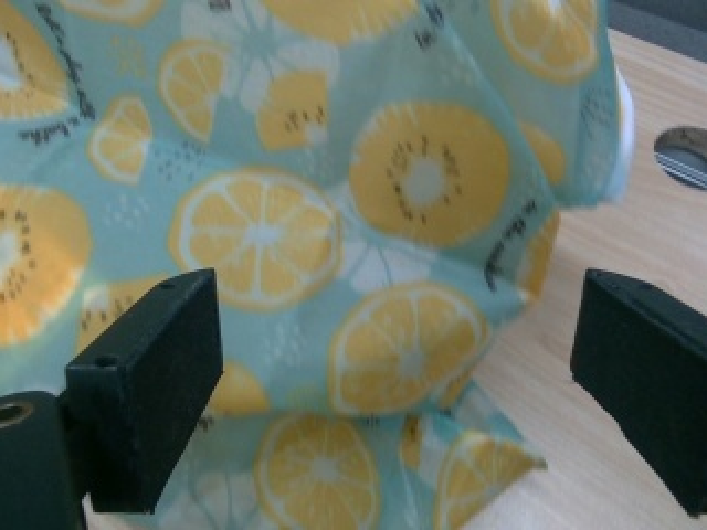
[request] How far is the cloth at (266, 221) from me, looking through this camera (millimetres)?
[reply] 151 millimetres
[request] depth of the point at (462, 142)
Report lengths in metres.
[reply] 0.138 metres
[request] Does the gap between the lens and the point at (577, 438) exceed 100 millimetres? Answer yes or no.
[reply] yes
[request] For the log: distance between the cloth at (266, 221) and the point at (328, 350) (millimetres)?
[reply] 45 millimetres
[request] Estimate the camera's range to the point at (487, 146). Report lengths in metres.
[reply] 0.138 metres
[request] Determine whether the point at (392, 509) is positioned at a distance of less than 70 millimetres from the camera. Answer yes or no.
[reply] no
